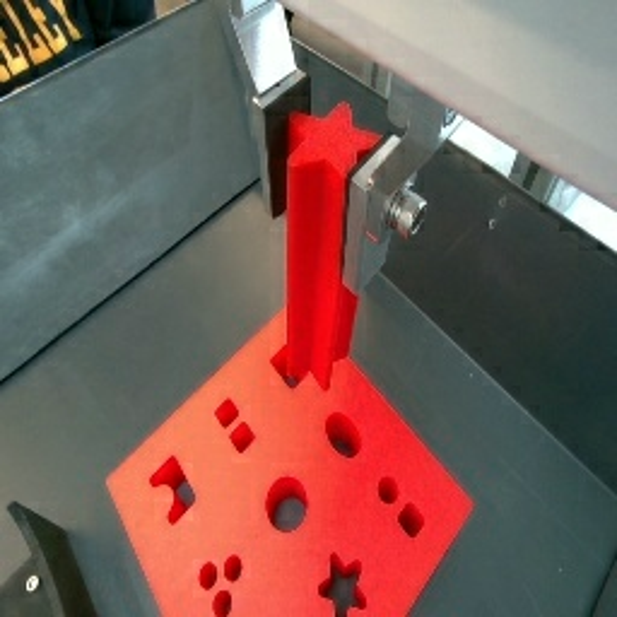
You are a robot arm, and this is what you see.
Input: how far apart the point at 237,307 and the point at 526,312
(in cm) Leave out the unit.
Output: 32.0
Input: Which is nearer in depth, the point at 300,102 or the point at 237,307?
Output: point at 300,102
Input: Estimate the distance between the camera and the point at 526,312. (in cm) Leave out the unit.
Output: 35.4
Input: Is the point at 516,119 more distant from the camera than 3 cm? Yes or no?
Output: Yes.
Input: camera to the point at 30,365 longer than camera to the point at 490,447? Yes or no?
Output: Yes.
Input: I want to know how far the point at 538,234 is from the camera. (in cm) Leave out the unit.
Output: 31.5
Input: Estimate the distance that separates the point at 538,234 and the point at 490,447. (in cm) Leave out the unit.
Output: 17.0
